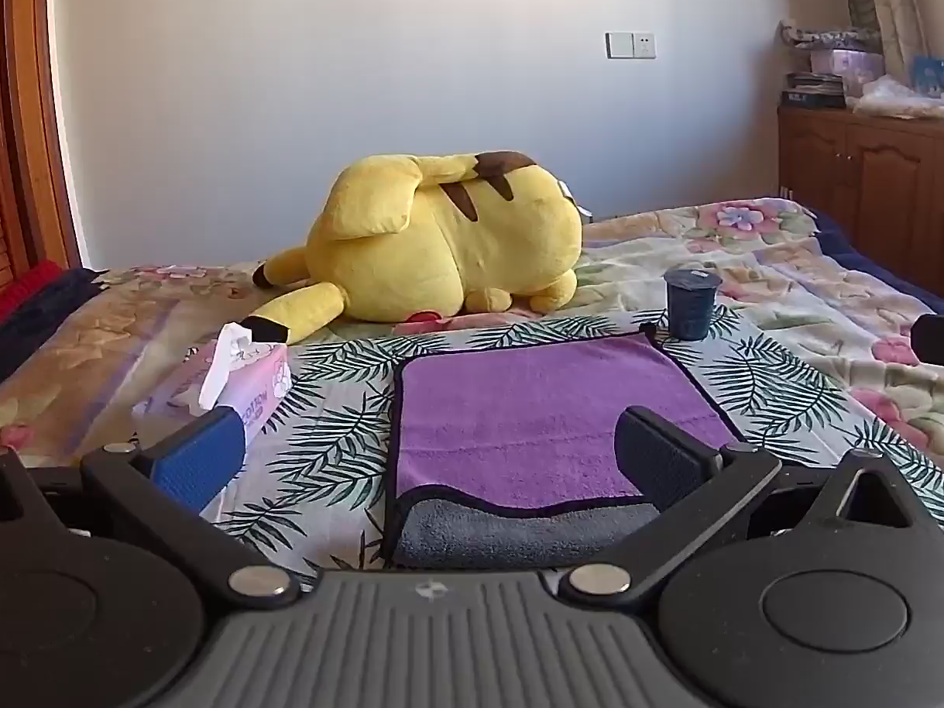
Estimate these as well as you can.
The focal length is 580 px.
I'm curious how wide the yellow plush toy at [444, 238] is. Around 21 cm.
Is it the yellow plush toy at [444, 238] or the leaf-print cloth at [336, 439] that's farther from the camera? The yellow plush toy.
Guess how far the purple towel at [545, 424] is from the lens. Around 47 cm.
